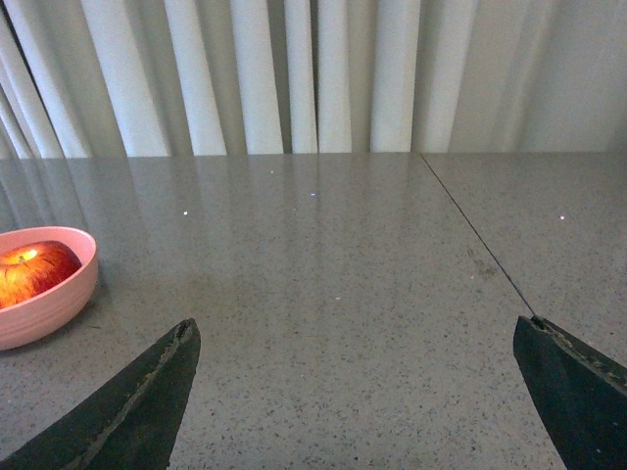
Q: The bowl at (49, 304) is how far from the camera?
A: Roughly 0.279 m.
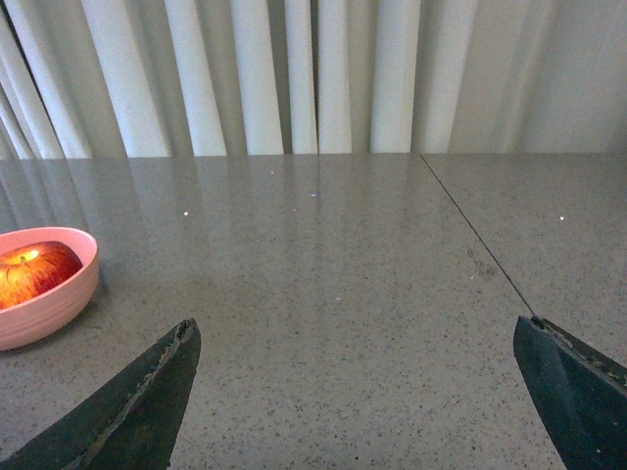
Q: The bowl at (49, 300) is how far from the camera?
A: Roughly 0.278 m.
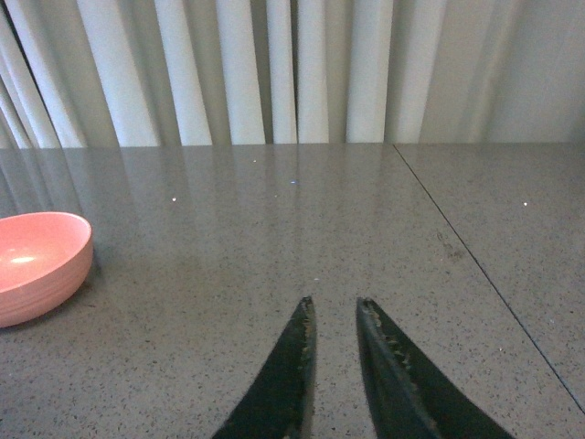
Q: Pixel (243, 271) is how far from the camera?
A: Roughly 0.369 m.
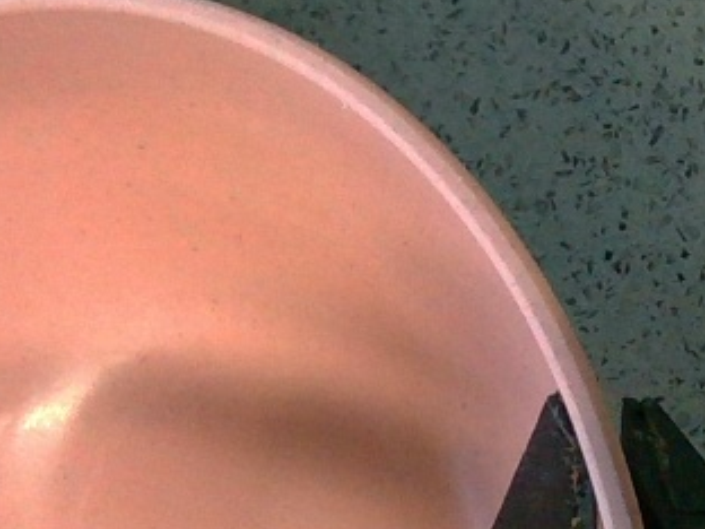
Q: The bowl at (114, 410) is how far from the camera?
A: Roughly 0.148 m.
